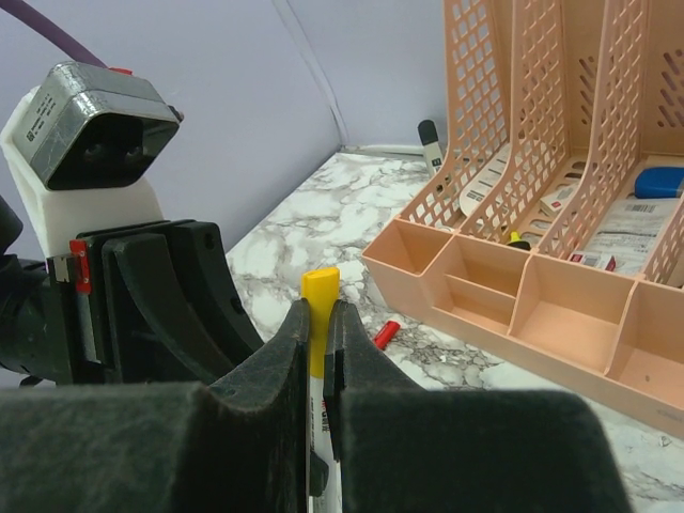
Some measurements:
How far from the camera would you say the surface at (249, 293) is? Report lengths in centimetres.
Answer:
It's roughly 63.5 cm from the lens.
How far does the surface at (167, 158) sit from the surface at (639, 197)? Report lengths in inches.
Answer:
Best guess: 25.8 in.
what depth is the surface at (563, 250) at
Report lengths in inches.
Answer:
Its depth is about 16.2 in.
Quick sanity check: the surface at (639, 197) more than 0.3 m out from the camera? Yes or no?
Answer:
yes
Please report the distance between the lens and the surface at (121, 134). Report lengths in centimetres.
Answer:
Approximately 15.1 cm.
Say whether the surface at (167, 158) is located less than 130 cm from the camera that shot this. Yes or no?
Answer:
yes
